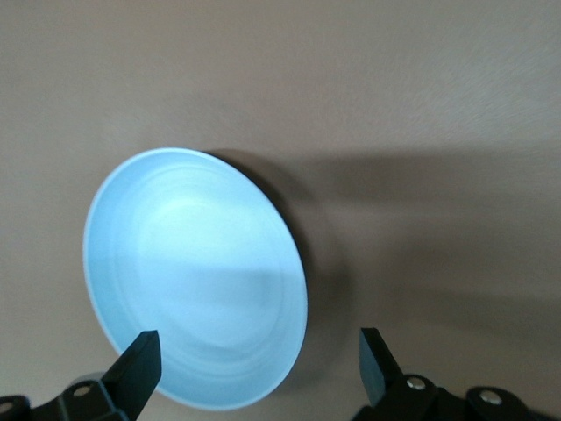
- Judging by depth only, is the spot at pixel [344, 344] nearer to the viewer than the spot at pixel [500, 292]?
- No.
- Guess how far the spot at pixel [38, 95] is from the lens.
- 322 millimeters.
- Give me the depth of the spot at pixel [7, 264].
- 397 millimeters.
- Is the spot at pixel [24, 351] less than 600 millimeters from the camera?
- Yes.
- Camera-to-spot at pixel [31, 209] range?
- 358 millimeters.
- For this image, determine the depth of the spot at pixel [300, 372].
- 260 millimeters.
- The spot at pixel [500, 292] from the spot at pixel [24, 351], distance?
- 509 millimeters.
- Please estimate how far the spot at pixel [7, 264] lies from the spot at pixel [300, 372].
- 370 millimeters.
